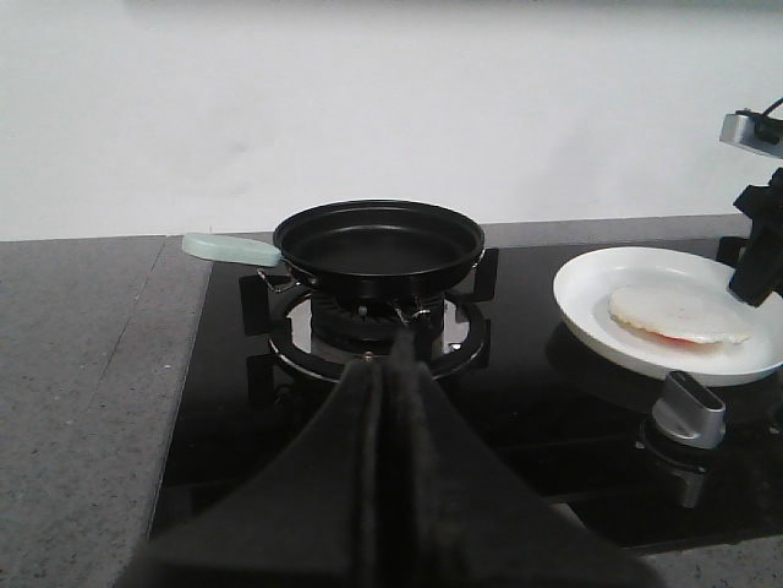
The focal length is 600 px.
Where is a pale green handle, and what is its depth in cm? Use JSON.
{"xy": [218, 248], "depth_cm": 37.3}
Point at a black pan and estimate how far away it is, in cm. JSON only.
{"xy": [379, 250], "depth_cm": 52.3}
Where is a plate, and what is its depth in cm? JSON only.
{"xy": [585, 282], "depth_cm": 55.8}
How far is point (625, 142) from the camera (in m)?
0.778
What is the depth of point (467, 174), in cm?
75.3
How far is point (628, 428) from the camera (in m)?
0.393
